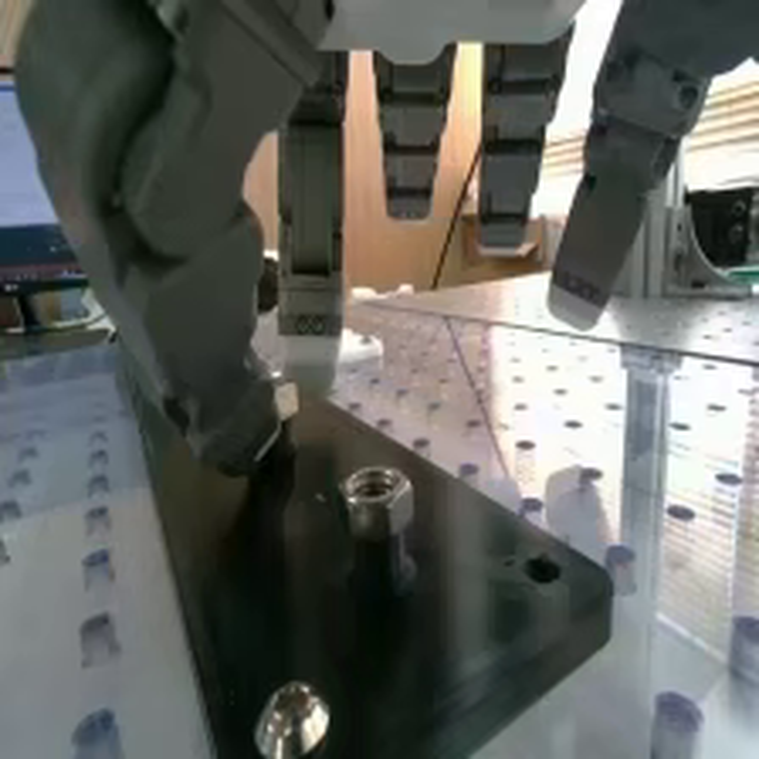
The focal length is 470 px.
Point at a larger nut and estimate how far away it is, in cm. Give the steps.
Pixel: (381, 503)
Endpoints: (347, 504), (411, 504)
Span in the image = 411 − 347 = 64 px
Real span ≈ 1.2 cm
Depth = focal length × real span ÷ span in the image = 470 × 1.2 ÷ 64 = 8.8 cm
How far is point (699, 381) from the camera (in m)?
0.20
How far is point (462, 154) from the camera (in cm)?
337.3
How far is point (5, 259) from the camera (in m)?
0.87
